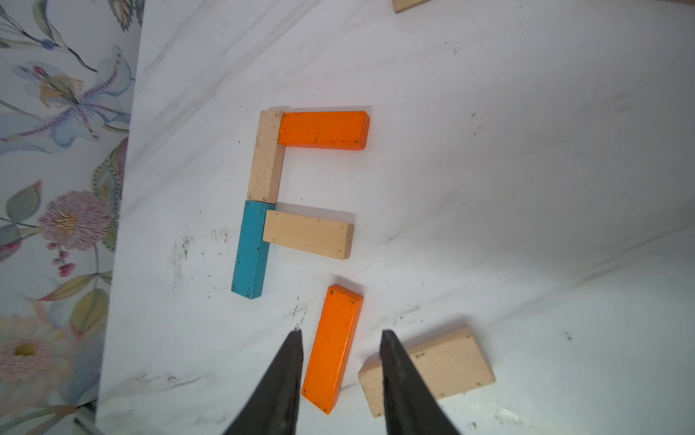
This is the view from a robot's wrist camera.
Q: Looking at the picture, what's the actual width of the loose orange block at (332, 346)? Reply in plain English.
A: I'd put it at 1.2 in.
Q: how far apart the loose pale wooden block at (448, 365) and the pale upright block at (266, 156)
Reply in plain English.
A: 8.8 in or so.
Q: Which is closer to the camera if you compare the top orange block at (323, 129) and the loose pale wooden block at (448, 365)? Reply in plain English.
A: The loose pale wooden block, I think.
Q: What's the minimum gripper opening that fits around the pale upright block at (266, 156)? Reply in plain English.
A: 1.3 in, roughly.
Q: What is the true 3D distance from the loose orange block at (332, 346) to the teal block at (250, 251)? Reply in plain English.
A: I get 4.5 in.
